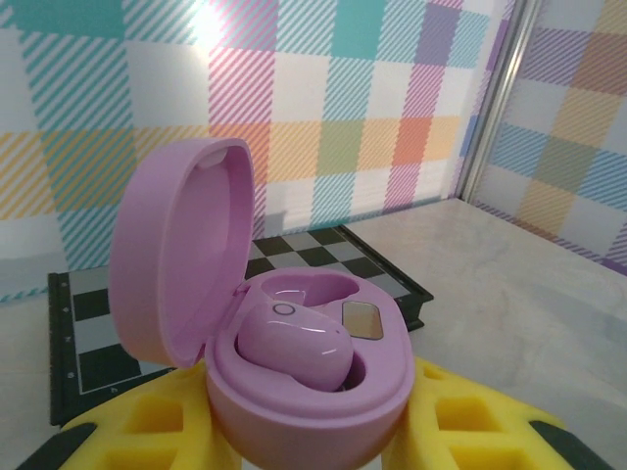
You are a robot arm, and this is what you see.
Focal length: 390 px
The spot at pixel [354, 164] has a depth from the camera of 0.65 m.
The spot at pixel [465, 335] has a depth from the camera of 0.44 m.
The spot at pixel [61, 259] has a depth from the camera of 0.44 m.
